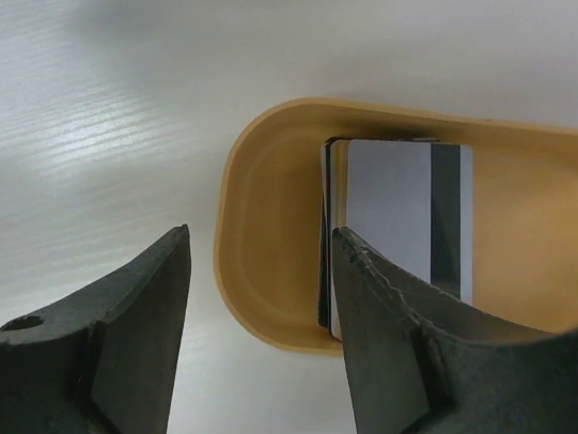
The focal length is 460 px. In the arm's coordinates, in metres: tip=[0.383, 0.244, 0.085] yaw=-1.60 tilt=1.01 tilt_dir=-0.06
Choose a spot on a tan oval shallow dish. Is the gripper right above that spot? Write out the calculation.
Tan oval shallow dish: pixel (577, 208)
Going straight down, the gripper lands at: (253, 236)
Gap right in the image ≈ 0.158 m
Gap up in the image ≈ 0.014 m
Image right, in the arm's axes = (cos(yaw), sin(yaw)) = (cos(-1.60), sin(-1.60)) = (-0.029, -1.000)
Image up, in the arm's axes = (-sin(yaw), cos(yaw)) = (1.000, -0.029)
Move = gap right × image right + gap up × image up = 0.158 × (-0.029, -1.000) + 0.014 × (1.000, -0.029) = (0.009, -0.158) m
Goal = tip + move = (0.383, 0.244) + (0.009, -0.158) = (0.392, 0.086) m
Distance to move = √(0.009² + (-0.158)²) = 0.158 m
Lined up (within 0.02 m)? 0.158 ≥ 0.02, so no
